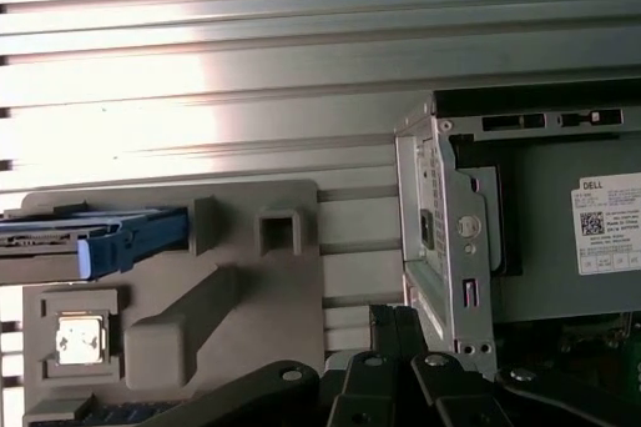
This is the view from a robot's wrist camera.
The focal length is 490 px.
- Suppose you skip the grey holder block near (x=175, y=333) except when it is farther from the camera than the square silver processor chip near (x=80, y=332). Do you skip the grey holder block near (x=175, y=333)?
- yes
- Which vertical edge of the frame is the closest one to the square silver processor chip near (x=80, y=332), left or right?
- left
